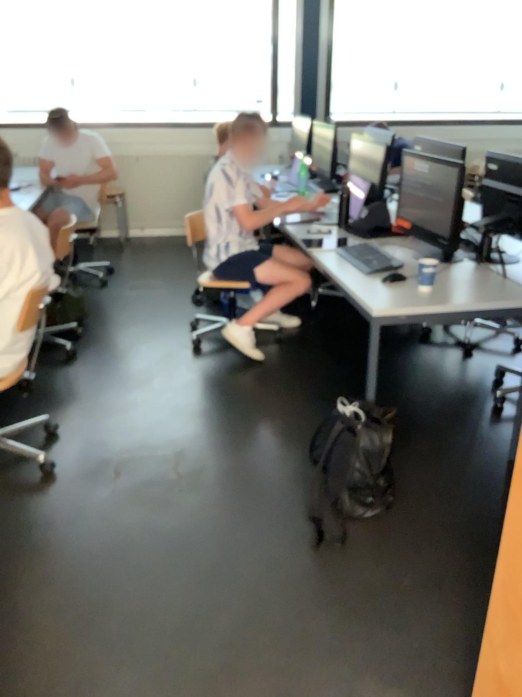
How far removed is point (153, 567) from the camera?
227 cm

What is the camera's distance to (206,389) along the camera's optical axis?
11.7ft

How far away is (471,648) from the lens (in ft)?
6.44

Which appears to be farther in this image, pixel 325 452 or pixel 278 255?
pixel 278 255

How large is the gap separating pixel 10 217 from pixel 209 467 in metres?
1.27

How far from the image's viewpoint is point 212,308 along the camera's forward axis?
415cm

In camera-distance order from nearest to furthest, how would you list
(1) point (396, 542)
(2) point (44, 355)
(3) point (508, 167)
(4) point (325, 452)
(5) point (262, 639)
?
(5) point (262, 639)
(1) point (396, 542)
(4) point (325, 452)
(3) point (508, 167)
(2) point (44, 355)

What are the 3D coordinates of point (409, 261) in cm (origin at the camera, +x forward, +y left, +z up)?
(324, -71, 42)

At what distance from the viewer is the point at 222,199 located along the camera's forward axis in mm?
3854

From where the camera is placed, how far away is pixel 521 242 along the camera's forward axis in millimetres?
3084

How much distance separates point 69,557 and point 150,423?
979 mm

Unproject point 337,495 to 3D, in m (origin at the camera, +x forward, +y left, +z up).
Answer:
(2.48, -0.28, -0.54)

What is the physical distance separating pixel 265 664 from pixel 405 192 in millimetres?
2314

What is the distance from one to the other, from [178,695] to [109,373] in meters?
2.17

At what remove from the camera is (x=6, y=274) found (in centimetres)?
240

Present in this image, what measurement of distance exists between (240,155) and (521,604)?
3.10 m

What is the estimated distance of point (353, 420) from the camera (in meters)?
2.47

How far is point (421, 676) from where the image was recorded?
187 centimetres

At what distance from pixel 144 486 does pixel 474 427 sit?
5.14 ft

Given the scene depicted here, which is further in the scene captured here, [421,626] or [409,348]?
[409,348]

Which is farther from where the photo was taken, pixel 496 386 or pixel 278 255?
pixel 278 255

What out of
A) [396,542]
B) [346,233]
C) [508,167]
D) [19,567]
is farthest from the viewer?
[346,233]

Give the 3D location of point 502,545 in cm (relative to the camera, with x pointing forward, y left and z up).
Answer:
(144, -52, -42)
